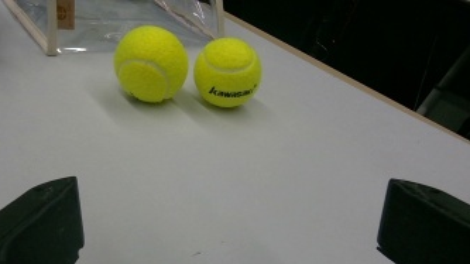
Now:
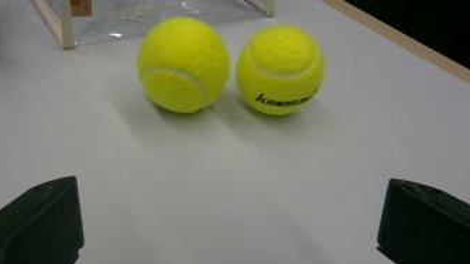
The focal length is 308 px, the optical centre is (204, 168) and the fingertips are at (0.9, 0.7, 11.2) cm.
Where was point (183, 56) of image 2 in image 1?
[151, 51]
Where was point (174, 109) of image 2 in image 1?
[144, 98]
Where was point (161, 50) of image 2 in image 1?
[134, 46]
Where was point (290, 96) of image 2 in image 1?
[235, 88]
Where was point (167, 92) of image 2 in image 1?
[138, 79]
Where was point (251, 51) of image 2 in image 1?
[205, 54]
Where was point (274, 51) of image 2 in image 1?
[222, 53]
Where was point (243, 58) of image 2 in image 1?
[198, 60]
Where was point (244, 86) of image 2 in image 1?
[200, 82]
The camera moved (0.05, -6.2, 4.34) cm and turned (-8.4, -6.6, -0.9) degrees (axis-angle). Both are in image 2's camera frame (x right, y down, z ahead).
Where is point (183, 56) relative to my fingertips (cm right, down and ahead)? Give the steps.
Same point in image 1: (151, 51)
Lens distortion: small
With the camera's turn undone = (151, 51) rotated by (8.4, 6.6, 0.9) degrees = (187, -3)
Shift in y = -3 - 56 = -59 px
Pixels from centre = -3 - 168 = -171 px
Depth = (focal length * move down - pixels from centre * move ahead) / shift = (308 * (-6.2) - (-171) * 4.34) / (-59) = (-1909.6 - (-742.14)) / (-59) = -1167.46 / (-59) = 19.8 cm
Right of the camera = (x - centre x) * depth / focal length = (183 - 204) * 19.8 / 308 = -1.4 cm
Down from the camera = (y - centre y) * depth / focal length = (56 - 168) * 19.8 / 308 = -7.2 cm
From the fingertips = (right, down, depth) - fingertips = (-1.4, -7.2, 19.8) - (0.9, 0.7, 11.2) = (-2.3, -7.9, 8.6) cm
If I closed now, would that point be between the fingertips? no
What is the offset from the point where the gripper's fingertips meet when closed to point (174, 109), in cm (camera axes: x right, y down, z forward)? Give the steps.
Same point in image 1: (144, 98)
Lens distortion: small
With the camera's turn undone = (144, 98) rotated by (8.4, 6.6, 0.9) degrees = (180, 49)
Shift in y = 49 - 109 = -60 px
Pixels from centre = 49 - 168 = -119 px
Depth = (focal length * move down - pixels from centre * move ahead) / shift = (308 * (-6.2) - (-119) * 4.34) / (-60) = (-1909.6 - (-516.46)) / (-60) = -1393.14 / (-60) = 23.2 cm
Right of the camera = (x - centre x) * depth / focal length = (174 - 204) * 23.2 / 308 = -2.3 cm
Down from the camera = (y - centre y) * depth / focal length = (109 - 168) * 23.2 / 308 = -4.4 cm
From the fingertips = (right, down, depth) - fingertips = (-2.3, -4.4, 23.2) - (0.9, 0.7, 11.2) = (-3.2, -5.1, 12.0) cm
If I closed now, would that point be between the fingertips? no
